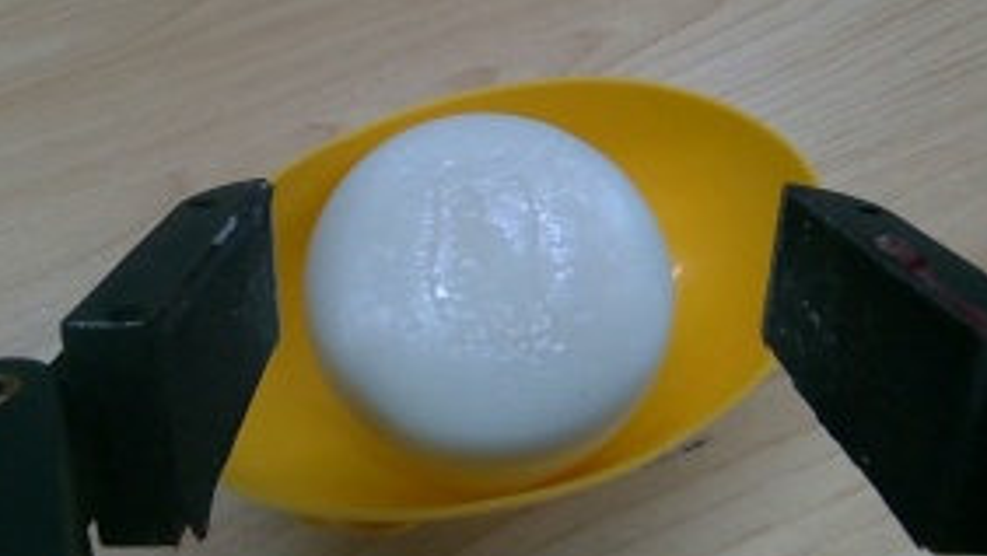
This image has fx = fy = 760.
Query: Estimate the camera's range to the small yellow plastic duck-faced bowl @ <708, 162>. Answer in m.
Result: 0.159 metres
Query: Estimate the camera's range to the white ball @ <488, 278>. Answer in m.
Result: 0.126 metres
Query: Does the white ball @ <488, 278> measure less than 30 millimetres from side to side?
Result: No
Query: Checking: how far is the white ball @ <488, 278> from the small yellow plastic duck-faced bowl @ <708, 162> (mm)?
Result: 61 millimetres
